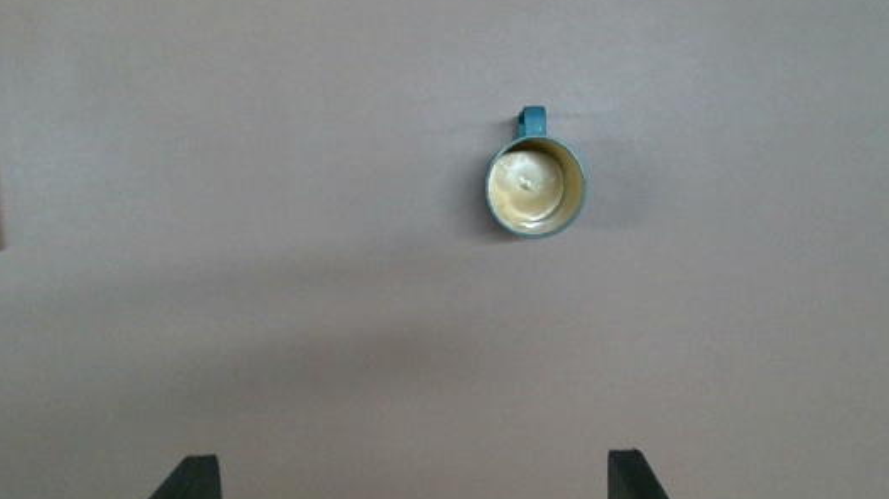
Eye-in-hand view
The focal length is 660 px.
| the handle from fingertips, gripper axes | Right by 76 mm, then up by 102 mm, then forward by 429 mm |
